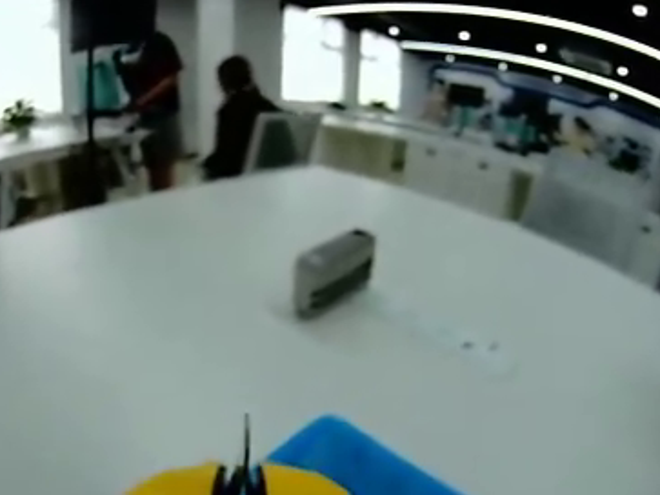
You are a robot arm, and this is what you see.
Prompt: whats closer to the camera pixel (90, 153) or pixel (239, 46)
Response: pixel (90, 153)

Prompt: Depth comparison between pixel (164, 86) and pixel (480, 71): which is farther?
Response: pixel (480, 71)

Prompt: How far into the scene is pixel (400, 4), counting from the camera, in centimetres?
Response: 407 cm

